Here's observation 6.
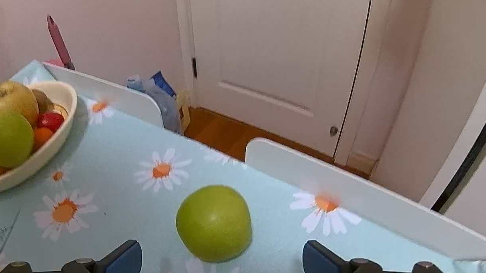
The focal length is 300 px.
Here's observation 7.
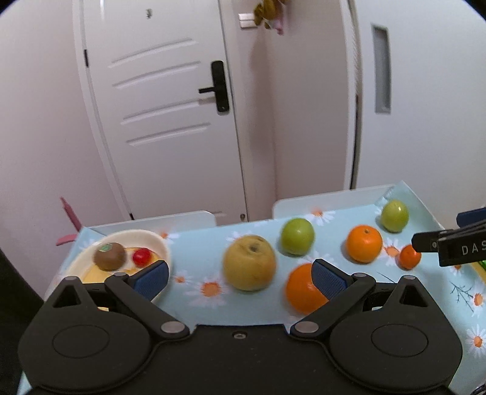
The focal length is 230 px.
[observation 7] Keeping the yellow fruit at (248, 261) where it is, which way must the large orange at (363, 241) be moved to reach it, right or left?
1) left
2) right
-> 1
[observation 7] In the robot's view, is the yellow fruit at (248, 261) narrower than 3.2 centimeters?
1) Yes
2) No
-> 2
